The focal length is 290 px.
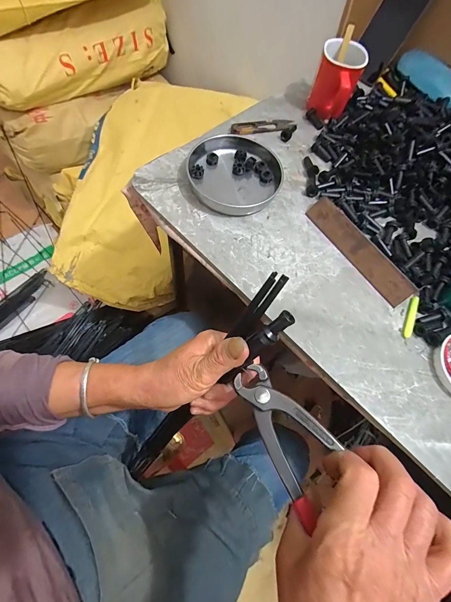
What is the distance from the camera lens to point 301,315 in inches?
14.99

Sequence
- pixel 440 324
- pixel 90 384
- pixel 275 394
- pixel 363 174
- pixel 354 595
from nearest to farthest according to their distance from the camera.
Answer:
pixel 354 595, pixel 275 394, pixel 90 384, pixel 440 324, pixel 363 174

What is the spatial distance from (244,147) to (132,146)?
61.8 cm

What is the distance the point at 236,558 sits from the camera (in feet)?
1.418

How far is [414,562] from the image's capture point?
0.177 meters

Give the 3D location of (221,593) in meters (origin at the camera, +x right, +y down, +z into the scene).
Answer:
(-0.005, 0.413, 0.416)

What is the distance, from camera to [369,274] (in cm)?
41.4

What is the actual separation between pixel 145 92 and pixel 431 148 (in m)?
0.853

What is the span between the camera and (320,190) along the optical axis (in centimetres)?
46.5

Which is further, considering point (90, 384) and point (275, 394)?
point (90, 384)

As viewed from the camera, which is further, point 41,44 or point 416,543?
point 41,44

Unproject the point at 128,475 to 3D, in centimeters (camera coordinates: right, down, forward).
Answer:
(-13.9, 24.9, 42.2)

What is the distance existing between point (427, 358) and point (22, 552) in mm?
452

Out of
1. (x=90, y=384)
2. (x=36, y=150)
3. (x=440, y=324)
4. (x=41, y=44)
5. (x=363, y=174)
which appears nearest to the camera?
(x=90, y=384)

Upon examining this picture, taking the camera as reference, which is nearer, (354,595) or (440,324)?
(354,595)

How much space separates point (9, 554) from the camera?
0.213 meters

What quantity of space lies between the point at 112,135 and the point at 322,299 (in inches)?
35.04

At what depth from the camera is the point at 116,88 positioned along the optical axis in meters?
1.017

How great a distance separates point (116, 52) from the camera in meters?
0.922

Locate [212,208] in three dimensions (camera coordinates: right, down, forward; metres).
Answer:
(-0.020, -0.136, 0.436)

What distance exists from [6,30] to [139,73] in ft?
1.319

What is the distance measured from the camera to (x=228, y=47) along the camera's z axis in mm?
1225
